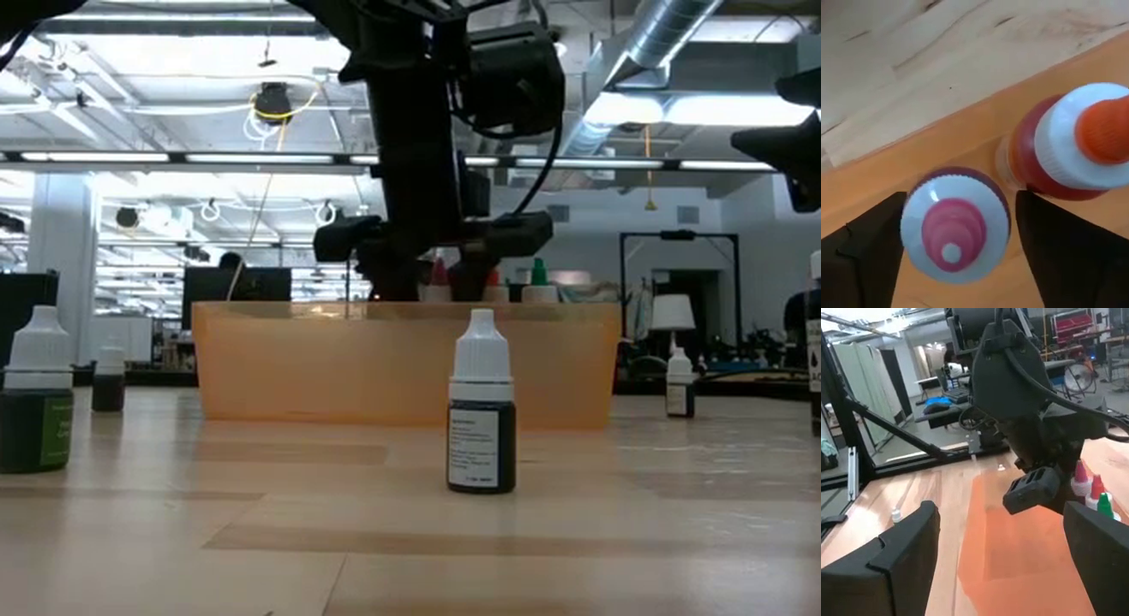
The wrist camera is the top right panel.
<question>Depth reading at the pink-capped bottle located at (954, 227)? In cm, please. Return JSON.</question>
<answer>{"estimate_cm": 6.7}</answer>
